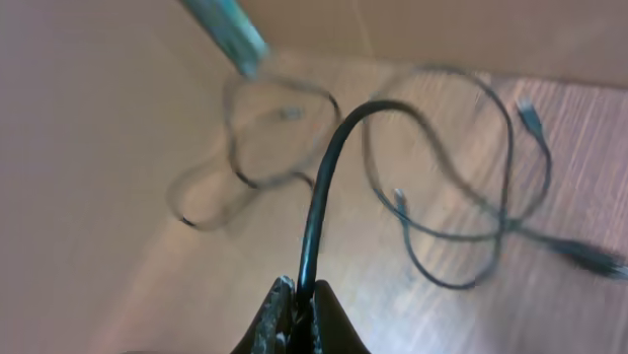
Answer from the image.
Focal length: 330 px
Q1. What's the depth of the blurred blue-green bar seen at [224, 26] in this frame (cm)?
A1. 53.1 centimetres or so.

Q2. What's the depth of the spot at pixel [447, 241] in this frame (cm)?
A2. 34.3 centimetres or so.

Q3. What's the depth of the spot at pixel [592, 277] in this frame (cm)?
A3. 28.4 centimetres or so.

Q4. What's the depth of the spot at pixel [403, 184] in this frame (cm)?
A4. 38.9 centimetres or so.

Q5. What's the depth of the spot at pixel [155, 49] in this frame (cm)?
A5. 43.5 centimetres or so.

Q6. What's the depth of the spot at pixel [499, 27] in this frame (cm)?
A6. 33.2 centimetres or so.

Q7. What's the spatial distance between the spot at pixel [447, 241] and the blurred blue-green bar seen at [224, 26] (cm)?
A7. I get 46.3 centimetres.

